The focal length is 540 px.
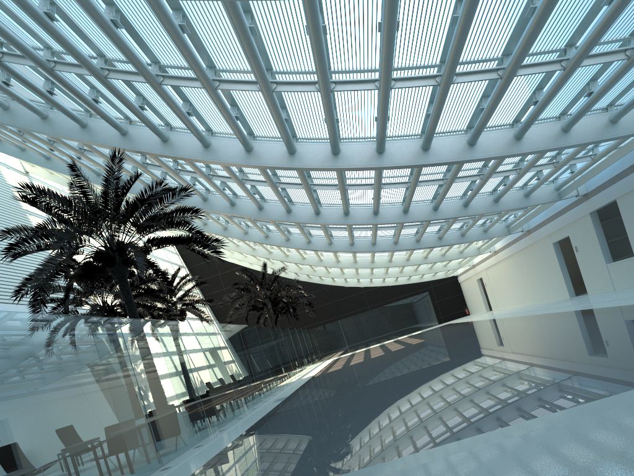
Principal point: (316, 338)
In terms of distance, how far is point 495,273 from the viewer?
3071cm

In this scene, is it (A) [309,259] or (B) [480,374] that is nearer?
(B) [480,374]

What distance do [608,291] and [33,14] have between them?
56.3 ft

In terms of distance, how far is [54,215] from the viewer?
12223 mm

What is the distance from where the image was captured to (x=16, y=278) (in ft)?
63.8

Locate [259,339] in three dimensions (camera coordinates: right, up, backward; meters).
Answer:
(-2.19, -0.03, -20.38)

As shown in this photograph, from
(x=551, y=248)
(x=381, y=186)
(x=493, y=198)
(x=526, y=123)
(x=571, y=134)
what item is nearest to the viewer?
(x=526, y=123)

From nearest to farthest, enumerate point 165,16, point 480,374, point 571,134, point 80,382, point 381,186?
point 165,16 → point 80,382 → point 480,374 → point 571,134 → point 381,186

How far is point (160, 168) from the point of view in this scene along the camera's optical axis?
15.2 meters

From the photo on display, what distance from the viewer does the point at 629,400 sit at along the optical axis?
4.32 m

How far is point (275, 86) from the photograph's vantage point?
8764 mm

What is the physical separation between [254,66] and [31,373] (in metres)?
5.24

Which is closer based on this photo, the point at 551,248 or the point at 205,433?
the point at 205,433

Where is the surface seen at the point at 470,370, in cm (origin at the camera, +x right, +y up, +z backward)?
(267, -55, -941)

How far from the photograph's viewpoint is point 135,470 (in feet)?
26.9

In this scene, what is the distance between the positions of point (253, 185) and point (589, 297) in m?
11.5

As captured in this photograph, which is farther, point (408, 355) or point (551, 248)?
point (551, 248)

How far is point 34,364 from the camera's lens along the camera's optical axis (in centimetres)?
657

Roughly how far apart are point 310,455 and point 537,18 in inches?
241

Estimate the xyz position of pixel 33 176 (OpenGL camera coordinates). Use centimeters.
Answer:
(-1342, 763, -2552)

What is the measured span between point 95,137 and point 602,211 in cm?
1629

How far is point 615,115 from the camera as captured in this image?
35.6 ft

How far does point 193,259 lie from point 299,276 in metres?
8.88
